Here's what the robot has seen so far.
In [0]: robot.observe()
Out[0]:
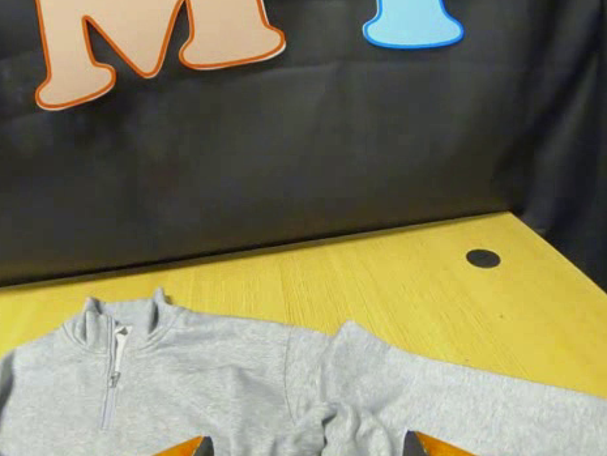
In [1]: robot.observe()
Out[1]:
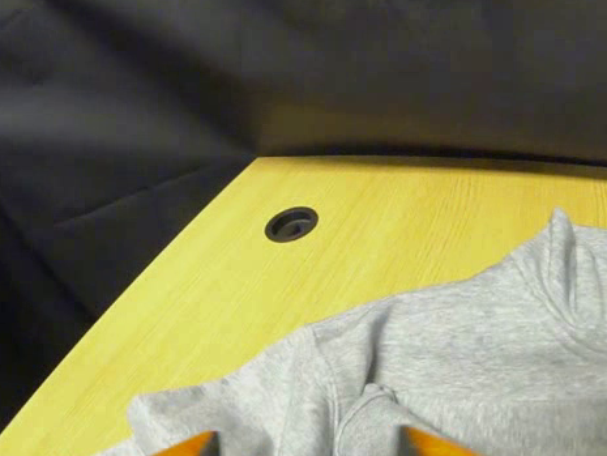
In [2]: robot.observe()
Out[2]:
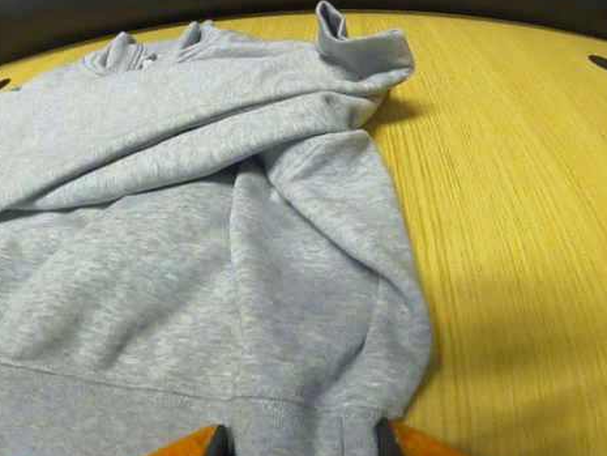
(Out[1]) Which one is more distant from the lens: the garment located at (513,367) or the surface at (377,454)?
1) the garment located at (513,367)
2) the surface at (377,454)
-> 1) the garment located at (513,367)
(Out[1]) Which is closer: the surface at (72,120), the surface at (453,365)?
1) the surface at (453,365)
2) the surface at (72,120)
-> 1) the surface at (453,365)
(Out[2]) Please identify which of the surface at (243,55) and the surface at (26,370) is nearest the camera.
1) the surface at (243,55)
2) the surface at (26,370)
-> 2) the surface at (26,370)
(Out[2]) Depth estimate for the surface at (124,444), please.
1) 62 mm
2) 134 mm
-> 2) 134 mm
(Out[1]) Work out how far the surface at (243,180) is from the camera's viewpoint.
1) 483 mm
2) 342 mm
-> 1) 483 mm
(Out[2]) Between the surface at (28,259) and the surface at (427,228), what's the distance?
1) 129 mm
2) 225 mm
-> 2) 225 mm
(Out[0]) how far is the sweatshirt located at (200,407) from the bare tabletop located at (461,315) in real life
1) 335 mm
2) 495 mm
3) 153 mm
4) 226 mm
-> 1) 335 mm
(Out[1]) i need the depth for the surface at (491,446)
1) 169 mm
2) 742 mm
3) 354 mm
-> 1) 169 mm
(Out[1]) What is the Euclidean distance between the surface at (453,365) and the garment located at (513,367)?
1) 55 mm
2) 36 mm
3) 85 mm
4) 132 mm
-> 2) 36 mm
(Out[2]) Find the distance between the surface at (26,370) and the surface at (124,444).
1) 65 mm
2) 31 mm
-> 1) 65 mm
